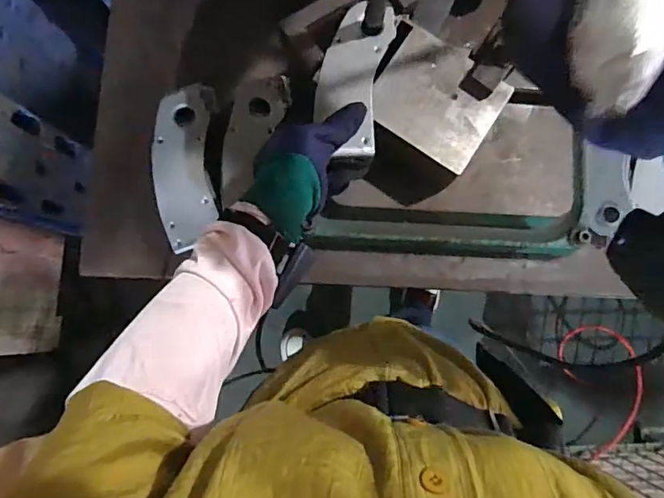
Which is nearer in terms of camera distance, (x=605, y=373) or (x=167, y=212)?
(x=167, y=212)

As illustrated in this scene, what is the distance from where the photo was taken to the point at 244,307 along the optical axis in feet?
1.378

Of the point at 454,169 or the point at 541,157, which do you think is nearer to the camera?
the point at 454,169

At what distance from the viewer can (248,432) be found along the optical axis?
0.265 meters

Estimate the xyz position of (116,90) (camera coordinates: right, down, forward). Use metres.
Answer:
(-0.279, -0.206, 0.640)

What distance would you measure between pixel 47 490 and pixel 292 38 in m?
0.421

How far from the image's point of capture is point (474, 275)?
648mm

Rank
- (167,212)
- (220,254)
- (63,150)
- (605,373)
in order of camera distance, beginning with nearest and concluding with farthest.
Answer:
(220,254) < (167,212) < (63,150) < (605,373)

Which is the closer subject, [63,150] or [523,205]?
[523,205]

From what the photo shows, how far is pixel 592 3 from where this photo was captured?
162 mm

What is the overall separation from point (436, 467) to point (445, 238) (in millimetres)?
392

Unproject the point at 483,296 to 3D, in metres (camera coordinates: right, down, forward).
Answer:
(0.425, 0.131, 1.360)

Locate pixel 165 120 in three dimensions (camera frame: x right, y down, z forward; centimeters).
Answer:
(-18.7, -14.5, 55.6)

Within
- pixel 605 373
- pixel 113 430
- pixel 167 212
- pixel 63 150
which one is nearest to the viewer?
pixel 113 430

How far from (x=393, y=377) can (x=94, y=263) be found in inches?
18.46

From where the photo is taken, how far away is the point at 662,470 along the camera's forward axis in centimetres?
108.2

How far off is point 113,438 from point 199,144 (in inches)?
13.80

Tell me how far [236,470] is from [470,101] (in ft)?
1.375

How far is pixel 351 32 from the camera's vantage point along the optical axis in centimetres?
50.3

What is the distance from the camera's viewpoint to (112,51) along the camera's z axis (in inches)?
25.34

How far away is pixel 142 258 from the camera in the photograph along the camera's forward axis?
27.13 inches

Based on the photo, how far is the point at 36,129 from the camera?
0.758 meters

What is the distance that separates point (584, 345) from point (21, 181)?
135.6 centimetres
